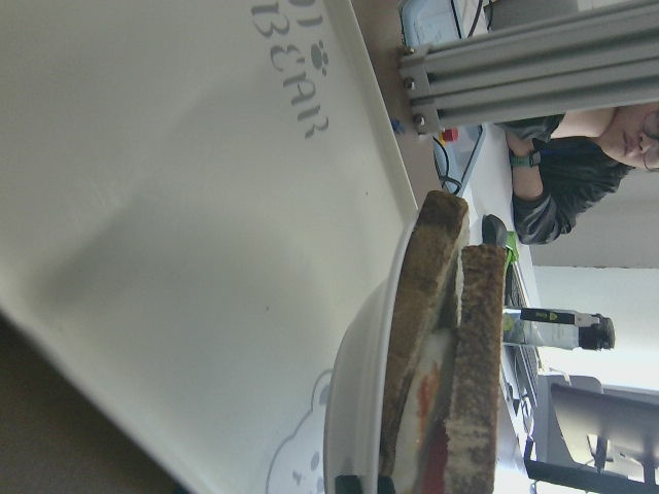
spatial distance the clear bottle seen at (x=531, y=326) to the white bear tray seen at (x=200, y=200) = 78 cm
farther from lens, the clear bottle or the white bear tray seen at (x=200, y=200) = The clear bottle
